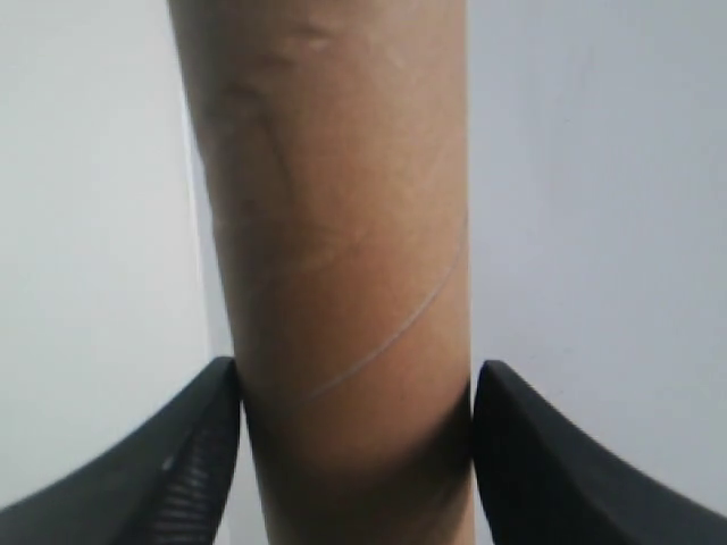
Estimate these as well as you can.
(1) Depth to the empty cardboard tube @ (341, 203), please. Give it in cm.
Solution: 8.4cm
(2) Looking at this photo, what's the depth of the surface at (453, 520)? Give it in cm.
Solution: 11.2cm
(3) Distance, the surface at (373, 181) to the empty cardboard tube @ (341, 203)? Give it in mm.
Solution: 6mm
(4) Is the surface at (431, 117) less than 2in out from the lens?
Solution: no
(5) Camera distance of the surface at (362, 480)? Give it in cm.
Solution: 10.0cm
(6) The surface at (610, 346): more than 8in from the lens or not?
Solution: yes
